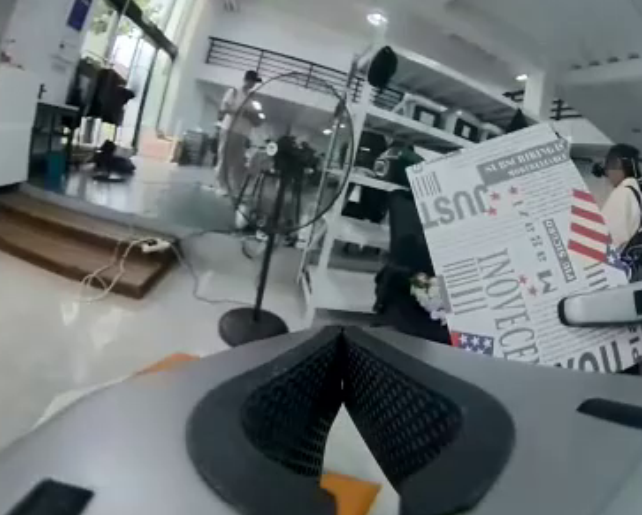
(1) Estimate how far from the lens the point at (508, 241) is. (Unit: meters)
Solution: 0.21 metres, roughly.
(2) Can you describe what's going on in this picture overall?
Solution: A gripper is in the foreground of a bright indoor space with a shiny pale floor, and a flat item printed with words, stars and stripes is on the right. Behind it are a black standing fan, white shelves holding various items, and a raised area with brown steps. A couple of people are in the background, and large windows let in light on the left.
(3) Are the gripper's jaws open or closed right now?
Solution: Closed, with the tips touching.
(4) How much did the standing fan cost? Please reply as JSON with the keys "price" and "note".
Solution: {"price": null, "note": "The photo doesn't show what the fan cost, so I can't tell."}
